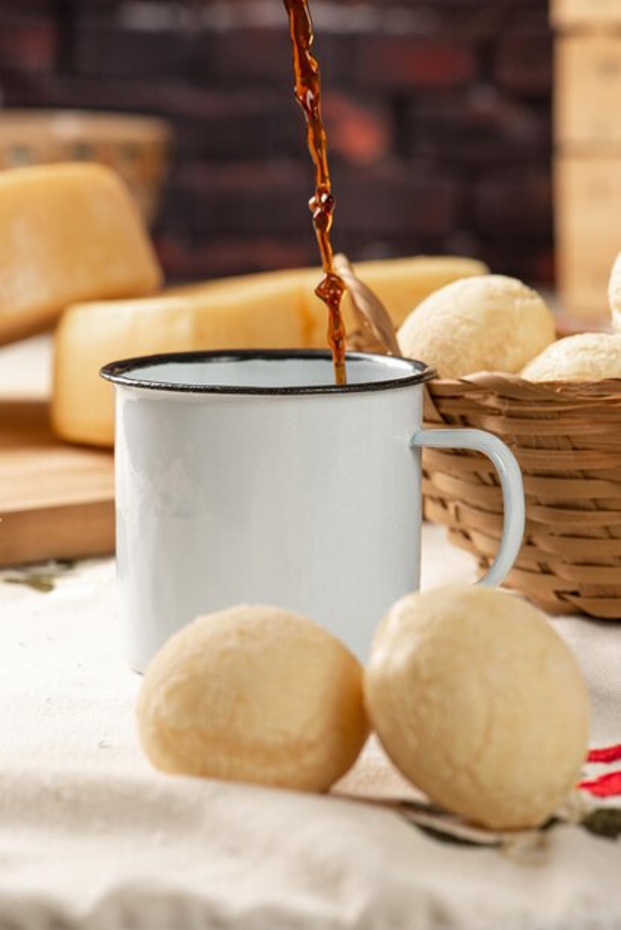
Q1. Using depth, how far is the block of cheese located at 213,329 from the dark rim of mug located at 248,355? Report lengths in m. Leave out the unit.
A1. 0.203

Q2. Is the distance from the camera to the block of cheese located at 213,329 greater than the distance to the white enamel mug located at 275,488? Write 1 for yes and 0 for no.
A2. 1

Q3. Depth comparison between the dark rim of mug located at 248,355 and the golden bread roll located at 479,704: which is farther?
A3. dark rim of mug

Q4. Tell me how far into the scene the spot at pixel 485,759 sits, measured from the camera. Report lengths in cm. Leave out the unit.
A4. 47.3

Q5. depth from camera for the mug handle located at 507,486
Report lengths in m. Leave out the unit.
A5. 0.570

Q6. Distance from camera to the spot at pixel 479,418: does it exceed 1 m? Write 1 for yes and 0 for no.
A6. 0

